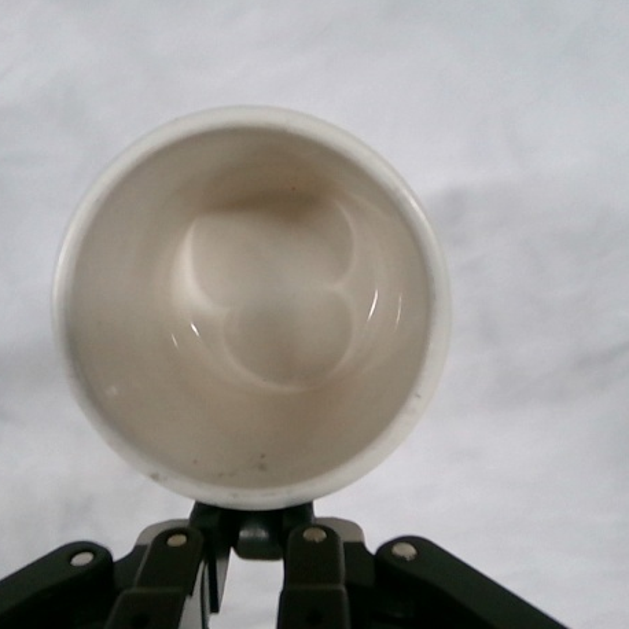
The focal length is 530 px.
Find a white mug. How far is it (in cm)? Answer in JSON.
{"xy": [252, 282], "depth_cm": 19.5}
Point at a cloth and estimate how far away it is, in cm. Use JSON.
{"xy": [547, 106], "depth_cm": 29.1}
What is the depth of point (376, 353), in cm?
17.8
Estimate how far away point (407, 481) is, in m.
0.310
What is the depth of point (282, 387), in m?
0.194
